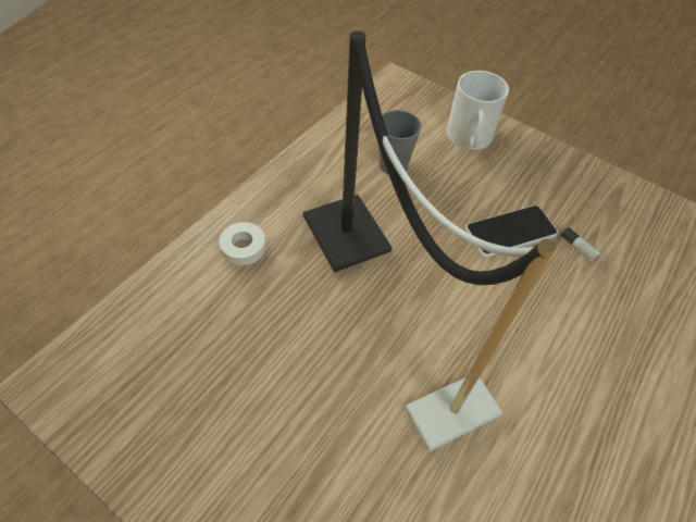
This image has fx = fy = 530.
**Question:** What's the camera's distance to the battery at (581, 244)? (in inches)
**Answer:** Seen from the camera, the battery at (581, 244) lies at a depth of 33 inches.

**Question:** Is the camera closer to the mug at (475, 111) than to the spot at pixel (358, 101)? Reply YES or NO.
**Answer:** NO.

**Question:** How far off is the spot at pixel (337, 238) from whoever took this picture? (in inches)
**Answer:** From the viewpoint of this photo, the spot at pixel (337, 238) is 32 inches away.

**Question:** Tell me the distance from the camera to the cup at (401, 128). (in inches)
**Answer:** The cup at (401, 128) sits 36 inches from the camera.

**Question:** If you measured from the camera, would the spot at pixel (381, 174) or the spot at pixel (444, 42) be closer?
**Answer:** Comparing the spot at pixel (381, 174) with the spot at pixel (444, 42), the nearer to the camera is the spot at pixel (381, 174).

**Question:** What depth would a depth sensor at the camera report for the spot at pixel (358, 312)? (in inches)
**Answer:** The spot at pixel (358, 312) sits 30 inches from the camera.

